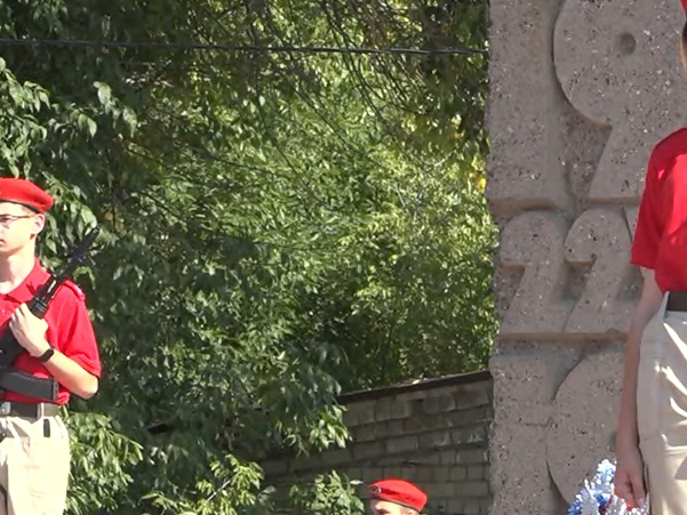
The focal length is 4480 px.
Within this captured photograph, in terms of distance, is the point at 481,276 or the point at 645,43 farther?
the point at 481,276

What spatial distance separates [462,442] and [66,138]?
566 inches

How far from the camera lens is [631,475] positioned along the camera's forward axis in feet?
26.6

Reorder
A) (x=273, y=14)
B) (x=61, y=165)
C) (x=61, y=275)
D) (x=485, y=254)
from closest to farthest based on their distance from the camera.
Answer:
(x=61, y=275) < (x=61, y=165) < (x=273, y=14) < (x=485, y=254)

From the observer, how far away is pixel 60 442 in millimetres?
14319

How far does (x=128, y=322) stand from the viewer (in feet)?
92.8

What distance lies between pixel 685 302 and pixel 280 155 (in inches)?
1117

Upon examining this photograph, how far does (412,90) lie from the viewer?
1158 inches

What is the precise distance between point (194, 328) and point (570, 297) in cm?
1894

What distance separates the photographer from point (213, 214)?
103 ft

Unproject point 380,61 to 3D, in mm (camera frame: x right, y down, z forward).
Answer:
(242, -1303, 29673)

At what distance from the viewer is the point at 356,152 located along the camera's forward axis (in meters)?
41.1

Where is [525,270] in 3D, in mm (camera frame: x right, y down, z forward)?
(436, 30, 10743)

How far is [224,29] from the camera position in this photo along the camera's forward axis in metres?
29.5

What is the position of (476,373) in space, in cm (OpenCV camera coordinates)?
(117, 103, 3944)

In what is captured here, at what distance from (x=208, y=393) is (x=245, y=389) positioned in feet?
1.96

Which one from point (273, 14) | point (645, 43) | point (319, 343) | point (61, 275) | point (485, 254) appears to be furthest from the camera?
point (485, 254)

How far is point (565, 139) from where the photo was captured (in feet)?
35.0

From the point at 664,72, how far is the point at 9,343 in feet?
13.6

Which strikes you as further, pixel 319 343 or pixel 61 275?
pixel 319 343

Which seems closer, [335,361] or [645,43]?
[645,43]

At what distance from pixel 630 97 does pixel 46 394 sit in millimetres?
4105

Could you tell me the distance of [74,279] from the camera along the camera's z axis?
88.0ft
